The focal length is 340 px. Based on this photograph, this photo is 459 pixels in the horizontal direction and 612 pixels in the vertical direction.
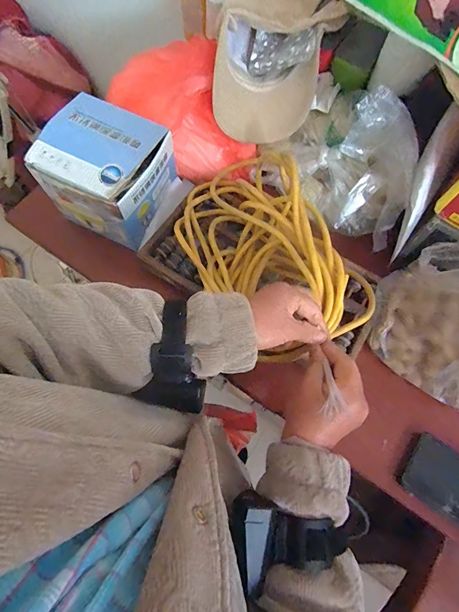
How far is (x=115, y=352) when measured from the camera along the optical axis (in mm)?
272

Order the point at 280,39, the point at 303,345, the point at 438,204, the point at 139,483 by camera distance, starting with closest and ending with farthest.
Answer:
the point at 139,483, the point at 303,345, the point at 438,204, the point at 280,39

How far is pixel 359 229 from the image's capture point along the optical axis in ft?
1.726

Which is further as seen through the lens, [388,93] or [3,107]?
[3,107]

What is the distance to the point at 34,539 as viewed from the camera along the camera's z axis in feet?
0.452

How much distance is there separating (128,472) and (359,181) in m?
0.474

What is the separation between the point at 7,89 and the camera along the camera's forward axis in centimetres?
85.3

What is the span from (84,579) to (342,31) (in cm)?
67.0

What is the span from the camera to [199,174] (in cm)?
55.0

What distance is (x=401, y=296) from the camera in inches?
18.64

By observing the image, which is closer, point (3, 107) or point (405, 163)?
point (405, 163)

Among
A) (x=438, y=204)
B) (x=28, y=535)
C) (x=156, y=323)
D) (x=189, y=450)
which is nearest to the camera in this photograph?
(x=28, y=535)

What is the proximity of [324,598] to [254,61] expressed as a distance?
64.6 cm

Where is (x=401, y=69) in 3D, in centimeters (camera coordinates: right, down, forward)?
(24.4, -33.5, 47.8)

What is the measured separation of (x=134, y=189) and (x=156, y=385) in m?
0.262

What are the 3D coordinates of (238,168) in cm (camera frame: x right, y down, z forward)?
(1.5, -22.2, 54.4)

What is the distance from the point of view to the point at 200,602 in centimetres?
16.4

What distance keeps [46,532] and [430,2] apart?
1.575 feet

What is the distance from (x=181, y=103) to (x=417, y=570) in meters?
0.832

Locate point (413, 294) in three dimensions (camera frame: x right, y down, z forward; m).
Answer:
(0.252, -0.016, 0.460)

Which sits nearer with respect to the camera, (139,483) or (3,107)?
(139,483)

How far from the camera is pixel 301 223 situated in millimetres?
405

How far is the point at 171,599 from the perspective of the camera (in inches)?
6.12
